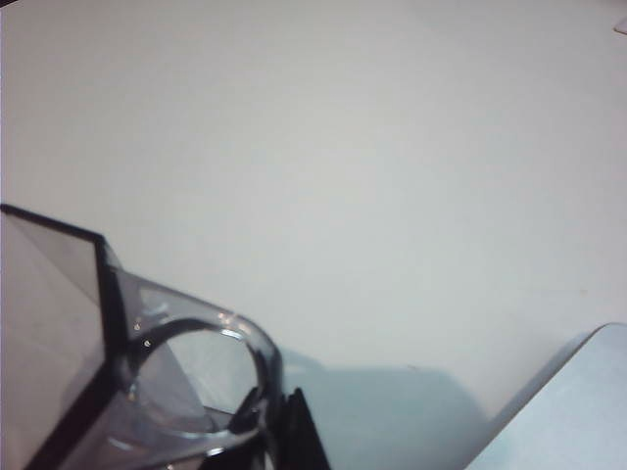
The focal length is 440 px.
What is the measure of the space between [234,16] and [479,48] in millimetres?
207

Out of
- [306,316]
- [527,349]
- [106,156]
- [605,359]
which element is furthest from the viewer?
[106,156]

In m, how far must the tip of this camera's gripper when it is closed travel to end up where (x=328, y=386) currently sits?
0.082

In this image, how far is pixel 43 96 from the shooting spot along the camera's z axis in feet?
1.142

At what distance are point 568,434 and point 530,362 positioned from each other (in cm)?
3.7

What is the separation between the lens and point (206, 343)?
0.628ft

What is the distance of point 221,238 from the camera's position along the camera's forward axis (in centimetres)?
22.9

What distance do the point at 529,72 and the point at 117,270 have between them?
0.263 metres

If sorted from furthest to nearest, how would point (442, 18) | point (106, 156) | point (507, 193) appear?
point (442, 18) > point (106, 156) > point (507, 193)

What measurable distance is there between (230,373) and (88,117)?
23.4 centimetres

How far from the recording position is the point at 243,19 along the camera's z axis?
37.6 centimetres

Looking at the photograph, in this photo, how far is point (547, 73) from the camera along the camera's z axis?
27.1cm

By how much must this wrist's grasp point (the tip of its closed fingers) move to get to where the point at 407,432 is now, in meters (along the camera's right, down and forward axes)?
(0.040, 0.034, 0.063)

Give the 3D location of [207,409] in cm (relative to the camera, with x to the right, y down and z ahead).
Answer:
(-4.3, 6.8, 17.3)

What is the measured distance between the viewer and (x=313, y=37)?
1.116ft

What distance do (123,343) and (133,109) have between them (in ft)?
0.612

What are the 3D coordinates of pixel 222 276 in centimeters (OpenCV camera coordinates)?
(-4.6, 2.1, 21.4)

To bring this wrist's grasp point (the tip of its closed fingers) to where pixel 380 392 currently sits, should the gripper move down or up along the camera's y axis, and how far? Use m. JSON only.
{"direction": "down", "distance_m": 0.023}

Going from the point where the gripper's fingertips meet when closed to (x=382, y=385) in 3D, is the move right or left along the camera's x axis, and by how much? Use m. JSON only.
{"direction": "right", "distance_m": 0.033}

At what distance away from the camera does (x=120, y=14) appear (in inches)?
16.57

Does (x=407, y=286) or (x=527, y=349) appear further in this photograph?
(x=407, y=286)

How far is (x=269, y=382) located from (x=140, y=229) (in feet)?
0.390

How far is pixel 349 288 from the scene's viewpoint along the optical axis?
0.654 ft

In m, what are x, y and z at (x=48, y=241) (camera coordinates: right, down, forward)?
(-0.150, 0.004, 0.248)

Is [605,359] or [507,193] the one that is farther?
[507,193]

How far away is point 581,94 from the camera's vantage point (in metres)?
0.255

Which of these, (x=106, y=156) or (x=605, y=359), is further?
(x=106, y=156)
